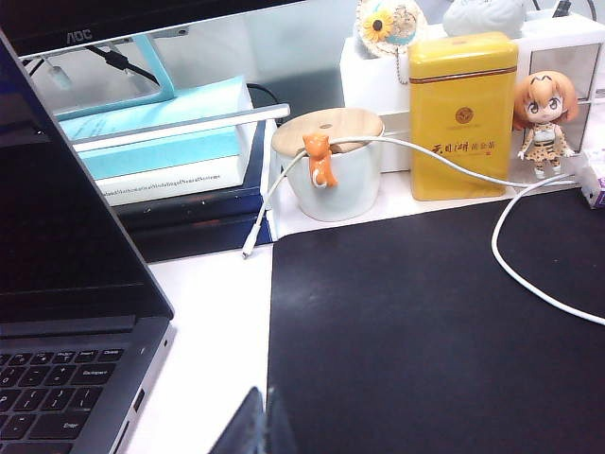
Of the point at [102, 54] and the lid seen at [331, 124], the one in front from the camera's view is the lid seen at [331, 124].
Between the yellow tin seen at [462, 113] and the black mat seen at [424, 331], the nearer to the camera turns out to be the black mat.
Comparing how far the point at [62, 277] and the point at [319, 219] are from the camera, the farther is the point at [319, 219].
In the real scene, the black mat seen at [424, 331] and the cup seen at [354, 184] are separated by 15.6 cm, point to point.
